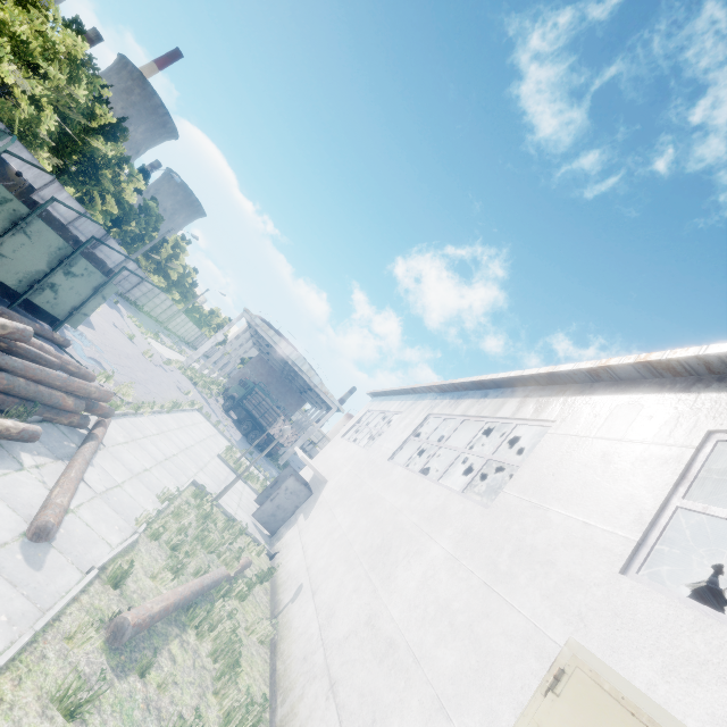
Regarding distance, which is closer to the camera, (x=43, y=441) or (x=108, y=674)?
(x=108, y=674)

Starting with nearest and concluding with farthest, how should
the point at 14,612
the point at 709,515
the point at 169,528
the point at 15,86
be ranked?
1. the point at 709,515
2. the point at 14,612
3. the point at 169,528
4. the point at 15,86

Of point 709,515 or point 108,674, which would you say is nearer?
point 709,515

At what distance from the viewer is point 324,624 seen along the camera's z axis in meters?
7.04

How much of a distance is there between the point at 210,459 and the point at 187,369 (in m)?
21.5

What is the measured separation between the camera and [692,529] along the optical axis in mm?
8797

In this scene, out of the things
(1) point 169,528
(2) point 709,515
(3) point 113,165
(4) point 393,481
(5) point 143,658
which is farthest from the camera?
(3) point 113,165

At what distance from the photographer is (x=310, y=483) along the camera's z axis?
16328mm

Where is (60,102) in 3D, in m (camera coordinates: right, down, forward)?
(-13.68, -11.78, 16.42)

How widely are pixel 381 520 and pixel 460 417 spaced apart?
3512mm

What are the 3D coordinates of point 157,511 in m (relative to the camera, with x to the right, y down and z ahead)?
(-4.28, 3.08, 7.55)

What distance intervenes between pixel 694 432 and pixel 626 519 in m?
1.42

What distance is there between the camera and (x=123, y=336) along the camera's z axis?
909 inches

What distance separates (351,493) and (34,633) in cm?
831

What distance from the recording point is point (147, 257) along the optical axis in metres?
44.0

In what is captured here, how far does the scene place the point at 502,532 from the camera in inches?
217

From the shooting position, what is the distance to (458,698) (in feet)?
13.3

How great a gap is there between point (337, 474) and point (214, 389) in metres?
32.3

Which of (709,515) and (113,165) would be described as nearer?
(709,515)

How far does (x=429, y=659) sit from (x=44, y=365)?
358 inches

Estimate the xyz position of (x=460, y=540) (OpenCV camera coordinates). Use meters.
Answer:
(1.62, 2.94, 6.05)

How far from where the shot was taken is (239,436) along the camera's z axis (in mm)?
29297

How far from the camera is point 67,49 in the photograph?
14.2m
